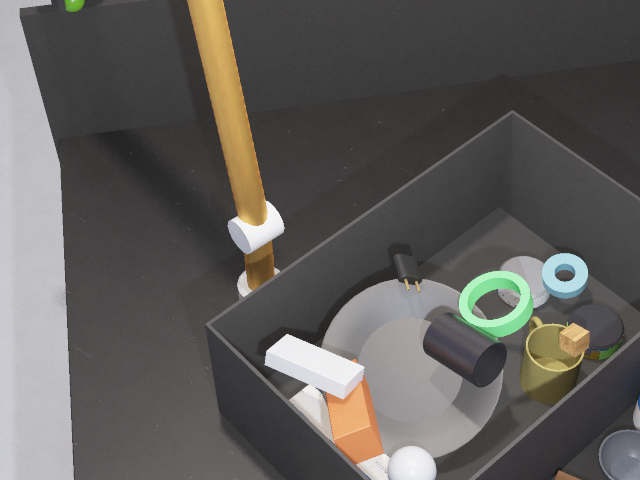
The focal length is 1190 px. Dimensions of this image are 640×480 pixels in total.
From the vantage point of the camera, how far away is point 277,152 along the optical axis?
2086 millimetres

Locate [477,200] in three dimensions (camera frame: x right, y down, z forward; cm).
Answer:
(25.4, -6.4, 191.8)

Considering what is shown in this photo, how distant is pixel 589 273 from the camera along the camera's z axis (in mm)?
1893

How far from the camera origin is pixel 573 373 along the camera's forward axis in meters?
1.692

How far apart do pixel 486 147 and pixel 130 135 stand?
66.3cm

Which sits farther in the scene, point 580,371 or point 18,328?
point 18,328

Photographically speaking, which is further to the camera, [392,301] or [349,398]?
[392,301]

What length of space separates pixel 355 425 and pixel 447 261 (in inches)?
18.28

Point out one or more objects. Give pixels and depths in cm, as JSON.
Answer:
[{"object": "cube", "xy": [574, 340], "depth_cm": 166.8}]

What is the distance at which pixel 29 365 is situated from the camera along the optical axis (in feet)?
8.522

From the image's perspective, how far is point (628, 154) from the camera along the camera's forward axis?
2.065m

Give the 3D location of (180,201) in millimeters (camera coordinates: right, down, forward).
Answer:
(-237, -65, 2017)

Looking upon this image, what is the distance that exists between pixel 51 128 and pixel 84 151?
0.071m

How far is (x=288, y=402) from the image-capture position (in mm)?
1499

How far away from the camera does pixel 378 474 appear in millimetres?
1634

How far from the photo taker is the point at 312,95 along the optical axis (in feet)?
7.042

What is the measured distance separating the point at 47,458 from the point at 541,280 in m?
1.155

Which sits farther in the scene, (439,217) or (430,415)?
(439,217)
